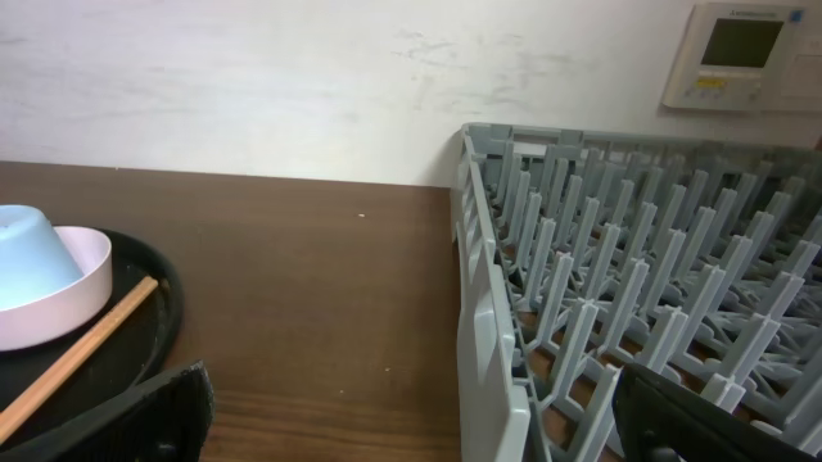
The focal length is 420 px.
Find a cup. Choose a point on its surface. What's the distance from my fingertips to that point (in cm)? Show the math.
Where the fingertips would meet: pixel (406, 382), depth ≈ 9.5 cm
Cup: pixel (39, 265), depth ≈ 30.0 cm
Forward = object depth - fingertip depth = 30.0 - 9.5 = 20.5 cm
Right of the fingertips ≈ -26.7 cm
Down from the fingertips ≈ -0.9 cm
Total distance = √(forward² + right² + down²) = √(20.5² + (-26.7)² + (-0.9)²) = 33.7 cm
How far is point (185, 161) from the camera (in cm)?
61.5
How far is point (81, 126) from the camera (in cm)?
59.4
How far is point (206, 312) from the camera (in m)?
0.36
